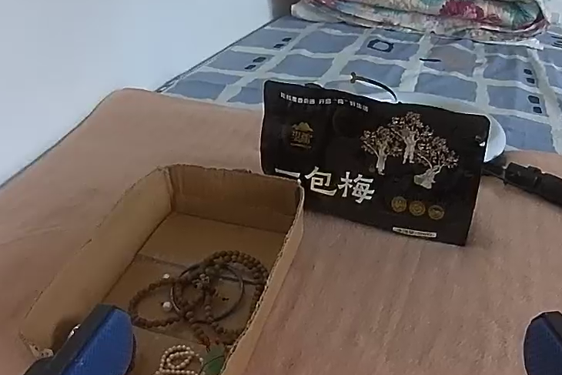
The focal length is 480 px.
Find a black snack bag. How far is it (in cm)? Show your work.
Position in the image: (403, 168)
Edges: (261, 141), (479, 182)
Span in pixels = √((479 − 261)² + (182 − 141)²) = 222 px
Real span ≈ 23.5 cm
Distance = focal length × real span / span in pixels = 480 × 23.5 / 222 = 50.8 cm
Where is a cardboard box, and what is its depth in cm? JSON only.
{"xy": [181, 213], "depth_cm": 51.7}
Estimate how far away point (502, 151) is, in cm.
62.6
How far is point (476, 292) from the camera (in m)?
0.428
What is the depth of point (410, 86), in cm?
89.2
